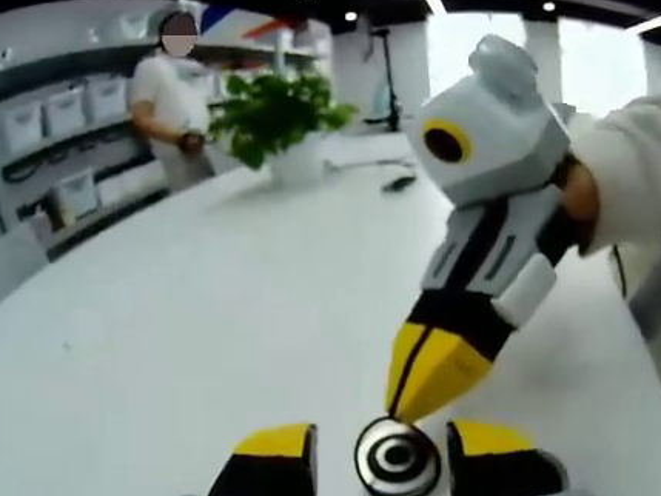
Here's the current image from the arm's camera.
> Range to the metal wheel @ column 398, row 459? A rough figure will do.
The distance between the camera and the metal wheel @ column 398, row 459 comes out to 132 mm.
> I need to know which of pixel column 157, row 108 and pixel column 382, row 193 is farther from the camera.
Of pixel column 157, row 108 and pixel column 382, row 193, the camera is farther from pixel column 157, row 108.
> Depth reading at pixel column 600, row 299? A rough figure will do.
Pixel column 600, row 299 has a depth from the camera of 228 mm.
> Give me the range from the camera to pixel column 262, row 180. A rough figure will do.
The picture puts pixel column 262, row 180 at a depth of 973 mm.
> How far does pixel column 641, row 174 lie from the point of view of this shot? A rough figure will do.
The scene depth at pixel column 641, row 174 is 126 mm.
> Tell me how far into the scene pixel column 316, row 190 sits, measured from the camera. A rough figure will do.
Pixel column 316, row 190 sits 730 mm from the camera.
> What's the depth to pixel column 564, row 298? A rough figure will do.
Looking through the camera, pixel column 564, row 298 is about 243 mm away.
